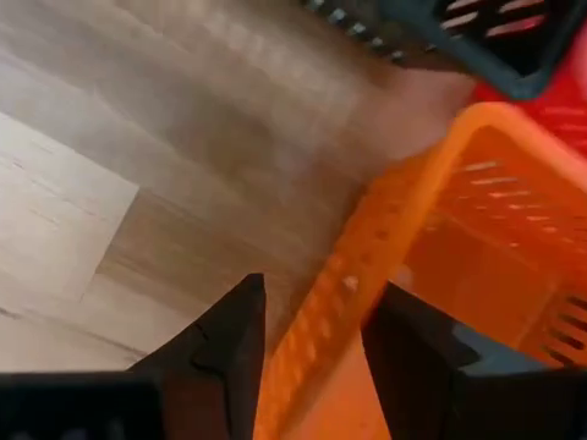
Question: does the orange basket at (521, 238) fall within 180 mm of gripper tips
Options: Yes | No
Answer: Yes

